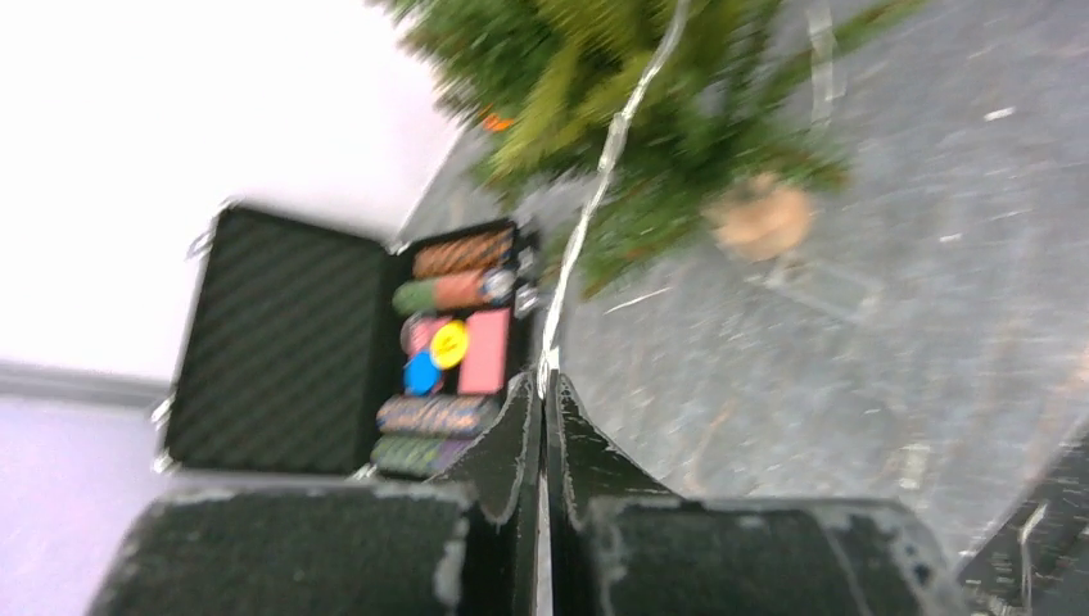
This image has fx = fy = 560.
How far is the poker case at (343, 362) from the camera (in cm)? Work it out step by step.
Real size ≈ 29.5 cm
Endpoints: (336, 473), (352, 233)
Apparent size = √((352 - 336)² + (473 - 233)²) = 241 px
Depth = focal length × real size / apparent size = 560 × 29.5 / 241 = 68.5 cm
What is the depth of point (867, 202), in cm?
43.7
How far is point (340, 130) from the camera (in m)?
0.679
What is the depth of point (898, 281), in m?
0.411
